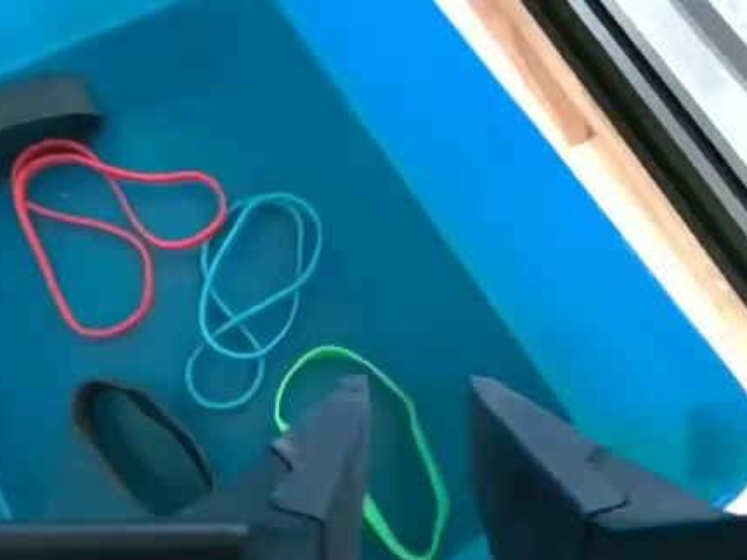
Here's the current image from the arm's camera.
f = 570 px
Q: Estimate how far the blue bin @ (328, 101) sits to the left or right of the gripper tips. I need it in cm.
A: 2.8 centimeters left.
Q: Distance from the jaw tips to the blue bin along the approach axis? I need it in cm.
A: Around 13.8 centimeters.
Q: vertical offset of the blue bin from the tool axis in the tool frame? I need it in cm.
A: 5.4 centimeters up.
